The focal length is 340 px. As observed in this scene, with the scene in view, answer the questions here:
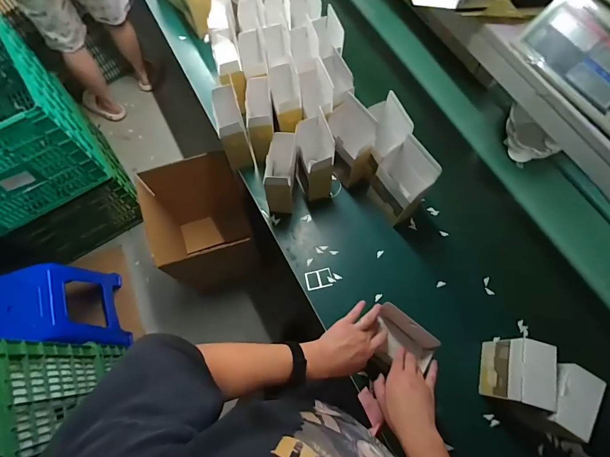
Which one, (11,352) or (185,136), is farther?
(185,136)

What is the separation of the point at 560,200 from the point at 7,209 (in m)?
1.846

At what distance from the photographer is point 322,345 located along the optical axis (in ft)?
1.859

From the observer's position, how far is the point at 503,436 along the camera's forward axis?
0.740 metres

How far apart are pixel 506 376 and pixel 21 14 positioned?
214.6cm

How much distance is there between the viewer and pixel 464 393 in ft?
2.554

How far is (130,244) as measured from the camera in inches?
63.02

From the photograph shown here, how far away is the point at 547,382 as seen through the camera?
25.50 inches

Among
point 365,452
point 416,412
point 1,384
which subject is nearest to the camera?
point 365,452

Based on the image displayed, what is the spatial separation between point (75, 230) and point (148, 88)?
37.52 inches

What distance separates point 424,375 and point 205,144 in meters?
1.826

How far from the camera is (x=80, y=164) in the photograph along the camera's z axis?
1.217 m

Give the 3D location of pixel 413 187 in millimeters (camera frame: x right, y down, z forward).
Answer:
(262, -99, 813)

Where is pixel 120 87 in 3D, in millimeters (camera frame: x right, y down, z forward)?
(-1047, -800, 1921)

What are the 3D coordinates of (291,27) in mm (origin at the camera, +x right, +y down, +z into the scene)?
(-39, -568, 955)

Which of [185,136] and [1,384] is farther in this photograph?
[185,136]

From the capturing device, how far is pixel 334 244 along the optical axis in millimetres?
903

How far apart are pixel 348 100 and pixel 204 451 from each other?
74.2 centimetres

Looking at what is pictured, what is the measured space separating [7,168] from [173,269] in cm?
63.2

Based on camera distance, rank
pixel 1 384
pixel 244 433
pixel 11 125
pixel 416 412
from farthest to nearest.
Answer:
pixel 11 125 → pixel 1 384 → pixel 416 412 → pixel 244 433

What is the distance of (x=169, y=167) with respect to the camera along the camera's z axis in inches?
52.83

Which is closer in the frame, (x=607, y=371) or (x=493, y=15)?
(x=493, y=15)

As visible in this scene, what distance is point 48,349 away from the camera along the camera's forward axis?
2.941 ft
